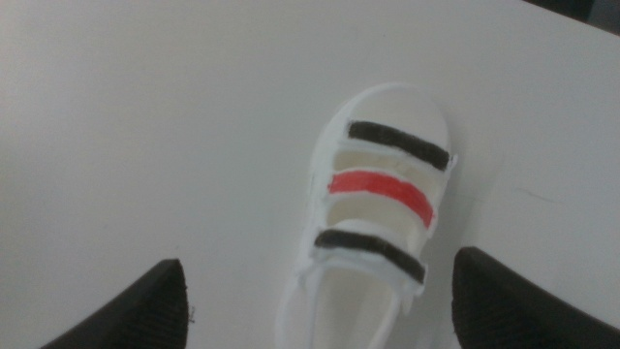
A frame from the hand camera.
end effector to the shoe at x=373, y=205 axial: 1.5in
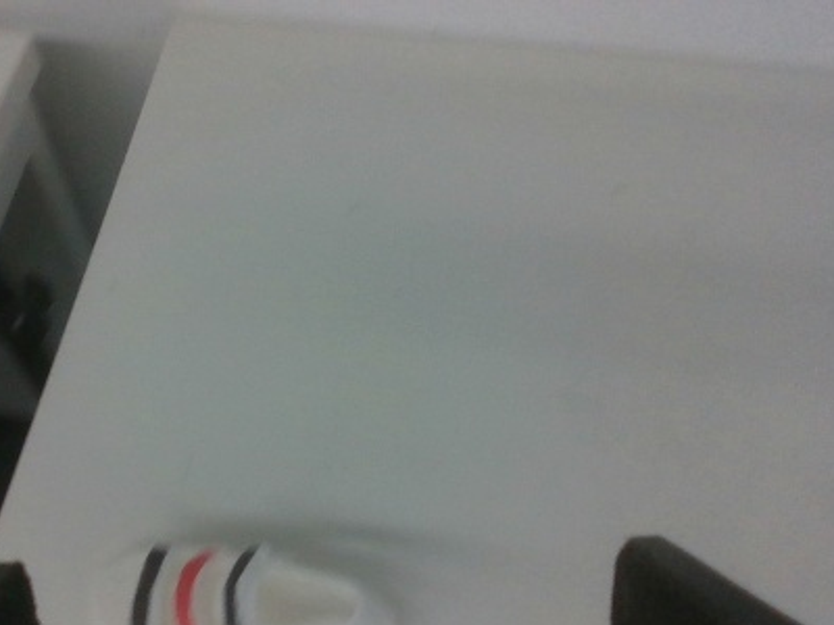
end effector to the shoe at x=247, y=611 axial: 8.5in
